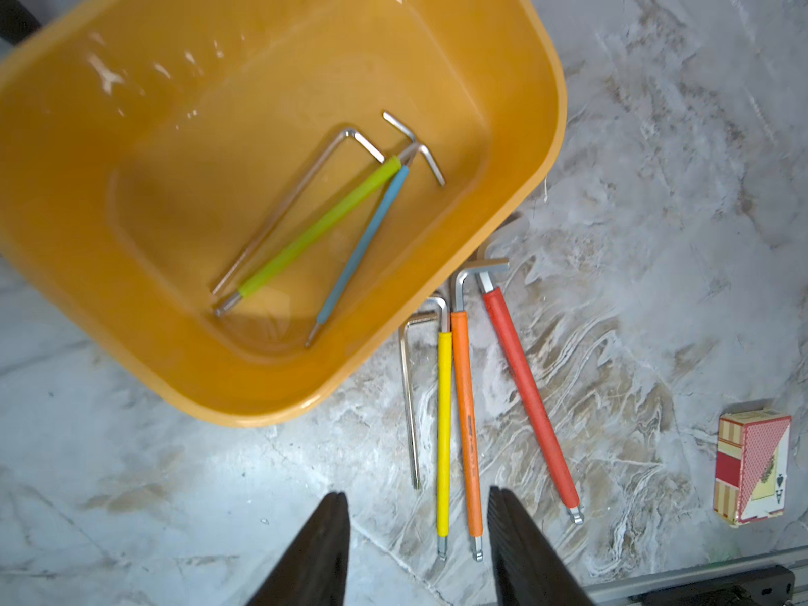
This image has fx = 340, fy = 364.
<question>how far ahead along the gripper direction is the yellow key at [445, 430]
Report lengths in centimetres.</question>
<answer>Approx. 11.7 centimetres.</answer>
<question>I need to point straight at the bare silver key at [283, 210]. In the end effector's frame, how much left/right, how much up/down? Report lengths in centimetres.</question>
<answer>Left: 8.3 centimetres, then up: 4.7 centimetres.</answer>
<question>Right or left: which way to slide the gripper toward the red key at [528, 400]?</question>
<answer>Right.</answer>
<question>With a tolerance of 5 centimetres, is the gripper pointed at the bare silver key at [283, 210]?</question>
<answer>No.</answer>
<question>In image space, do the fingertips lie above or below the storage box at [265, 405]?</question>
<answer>Below.</answer>
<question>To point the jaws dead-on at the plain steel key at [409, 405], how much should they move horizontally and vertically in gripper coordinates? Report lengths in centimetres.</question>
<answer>Left: 0.8 centimetres, then down: 7.4 centimetres.</answer>
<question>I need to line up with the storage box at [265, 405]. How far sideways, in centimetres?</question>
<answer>Left: 7.3 centimetres.</answer>
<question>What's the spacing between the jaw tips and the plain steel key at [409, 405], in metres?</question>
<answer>Approx. 0.145 metres.</answer>
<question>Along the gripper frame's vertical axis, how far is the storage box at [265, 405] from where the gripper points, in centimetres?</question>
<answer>Down: 2.0 centimetres.</answer>
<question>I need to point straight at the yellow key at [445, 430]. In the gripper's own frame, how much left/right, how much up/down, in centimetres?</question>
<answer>Right: 1.7 centimetres, then down: 8.9 centimetres.</answer>
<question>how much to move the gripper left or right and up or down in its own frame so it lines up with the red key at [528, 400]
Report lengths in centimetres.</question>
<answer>Right: 8.1 centimetres, then down: 8.1 centimetres.</answer>
